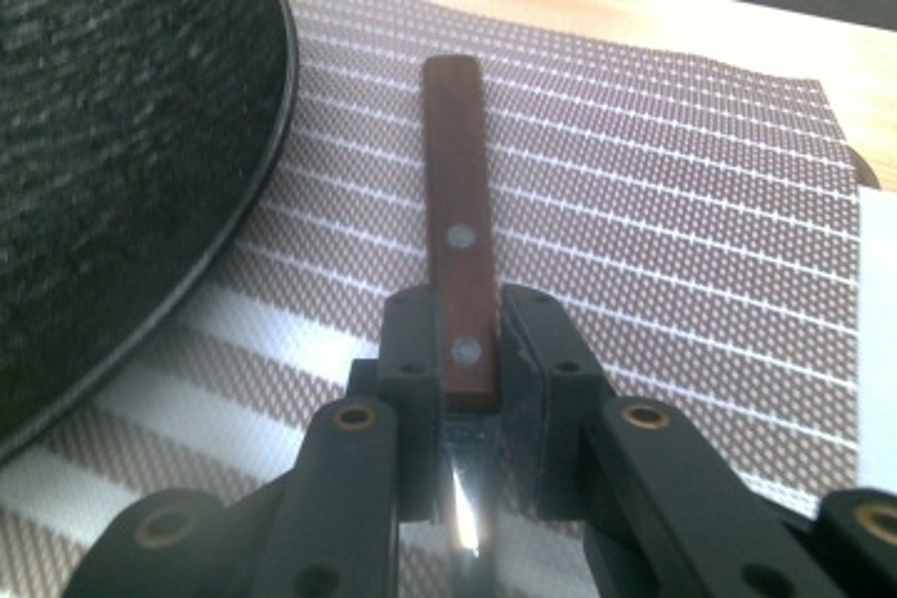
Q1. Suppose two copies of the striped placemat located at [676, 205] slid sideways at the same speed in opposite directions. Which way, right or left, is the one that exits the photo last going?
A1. left

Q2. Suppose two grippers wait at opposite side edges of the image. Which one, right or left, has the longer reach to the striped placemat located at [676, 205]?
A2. left

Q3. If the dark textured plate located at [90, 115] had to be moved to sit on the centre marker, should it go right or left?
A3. right

